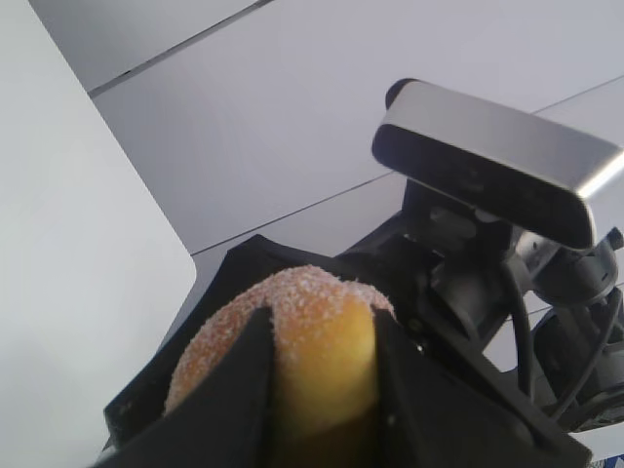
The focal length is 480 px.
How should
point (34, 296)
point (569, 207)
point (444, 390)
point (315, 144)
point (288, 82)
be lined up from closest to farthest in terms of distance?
point (444, 390) < point (569, 207) < point (34, 296) < point (288, 82) < point (315, 144)

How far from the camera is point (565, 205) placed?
161 mm

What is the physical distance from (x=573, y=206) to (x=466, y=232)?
2.23 inches

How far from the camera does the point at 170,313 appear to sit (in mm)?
626

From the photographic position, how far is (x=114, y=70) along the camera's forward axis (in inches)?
30.11

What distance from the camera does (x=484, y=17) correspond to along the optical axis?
732 millimetres

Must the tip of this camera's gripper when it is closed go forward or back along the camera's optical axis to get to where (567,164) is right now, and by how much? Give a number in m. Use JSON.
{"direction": "forward", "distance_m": 0.042}

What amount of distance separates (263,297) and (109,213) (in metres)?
0.533

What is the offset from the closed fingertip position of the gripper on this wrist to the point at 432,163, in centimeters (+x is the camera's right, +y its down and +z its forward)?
(4.4, -5.3, 6.6)

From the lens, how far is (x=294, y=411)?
92 mm

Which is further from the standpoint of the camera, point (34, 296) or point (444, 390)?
point (34, 296)

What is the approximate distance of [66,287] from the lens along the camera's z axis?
18.91 inches

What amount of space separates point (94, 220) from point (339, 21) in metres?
0.454

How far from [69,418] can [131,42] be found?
55.1 cm

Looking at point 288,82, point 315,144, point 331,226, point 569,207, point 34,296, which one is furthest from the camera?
point 331,226

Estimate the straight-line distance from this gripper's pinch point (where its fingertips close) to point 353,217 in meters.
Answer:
0.823

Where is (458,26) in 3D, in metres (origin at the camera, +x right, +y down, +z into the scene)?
(0.223, -0.292, 0.739)

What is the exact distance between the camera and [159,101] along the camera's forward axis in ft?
2.611

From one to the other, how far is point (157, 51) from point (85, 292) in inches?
16.55

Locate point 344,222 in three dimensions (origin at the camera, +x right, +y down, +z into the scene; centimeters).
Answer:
(6.2, 1.1, 94.5)

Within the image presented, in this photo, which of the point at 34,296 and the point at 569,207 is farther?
the point at 34,296

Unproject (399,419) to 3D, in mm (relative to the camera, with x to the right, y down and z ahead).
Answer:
(14, 34, 81)

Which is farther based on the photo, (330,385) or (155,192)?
(155,192)

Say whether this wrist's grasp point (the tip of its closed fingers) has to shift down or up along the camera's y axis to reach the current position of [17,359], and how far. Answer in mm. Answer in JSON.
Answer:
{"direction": "down", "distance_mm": 85}

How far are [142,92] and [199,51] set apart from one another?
12.0 centimetres

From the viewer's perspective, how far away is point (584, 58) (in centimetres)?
76.9

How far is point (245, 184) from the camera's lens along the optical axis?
0.892 metres
